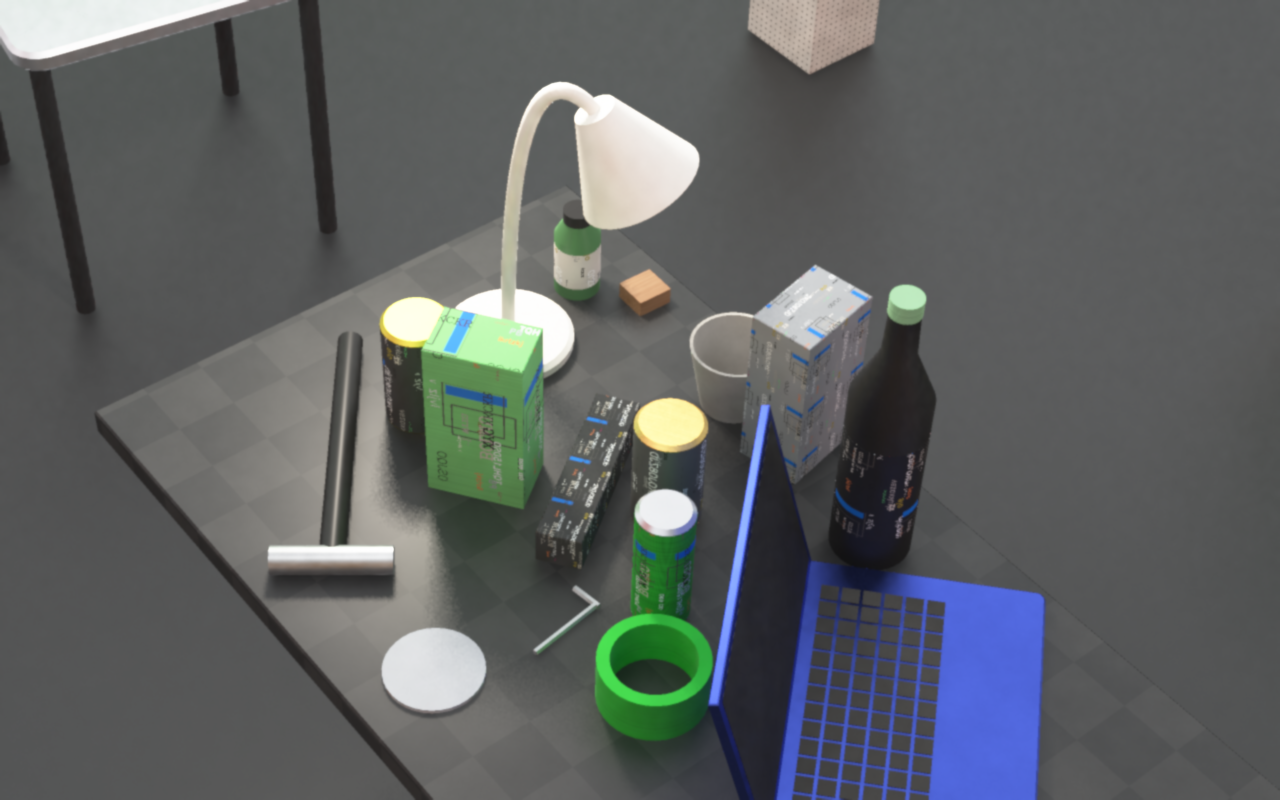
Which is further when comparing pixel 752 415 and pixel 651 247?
pixel 651 247

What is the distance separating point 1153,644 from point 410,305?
1.227 metres

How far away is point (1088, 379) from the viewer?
317.5 cm

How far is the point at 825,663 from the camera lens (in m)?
1.923

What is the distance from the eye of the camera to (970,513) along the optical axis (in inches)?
117.53

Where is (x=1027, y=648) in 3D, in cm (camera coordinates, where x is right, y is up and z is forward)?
(33.8, -21.7, 194.3)

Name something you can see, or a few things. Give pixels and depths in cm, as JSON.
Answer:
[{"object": "can", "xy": [663, 554], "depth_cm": 188.1}]

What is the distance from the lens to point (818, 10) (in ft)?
11.719

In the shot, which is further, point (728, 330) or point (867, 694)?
point (728, 330)

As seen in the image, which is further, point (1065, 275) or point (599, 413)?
point (1065, 275)

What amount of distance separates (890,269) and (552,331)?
1227 mm

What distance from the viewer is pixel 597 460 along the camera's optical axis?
80.71 inches

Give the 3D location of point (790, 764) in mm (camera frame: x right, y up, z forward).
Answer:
(125, -303, 1848)

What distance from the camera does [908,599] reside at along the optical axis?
1.977 meters

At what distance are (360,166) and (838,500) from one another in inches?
65.28

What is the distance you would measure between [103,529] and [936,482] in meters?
1.113

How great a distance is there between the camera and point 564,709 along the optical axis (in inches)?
74.62

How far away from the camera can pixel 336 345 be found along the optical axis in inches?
86.65
